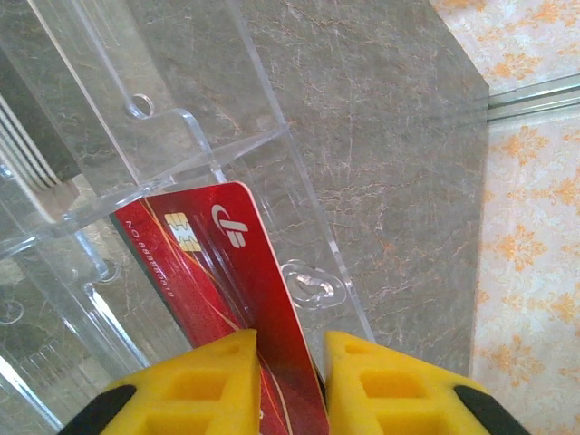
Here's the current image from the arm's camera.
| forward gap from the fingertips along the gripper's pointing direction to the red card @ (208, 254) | 7mm |
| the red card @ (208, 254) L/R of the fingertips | left |
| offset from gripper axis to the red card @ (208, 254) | left: 22mm, up: 25mm |
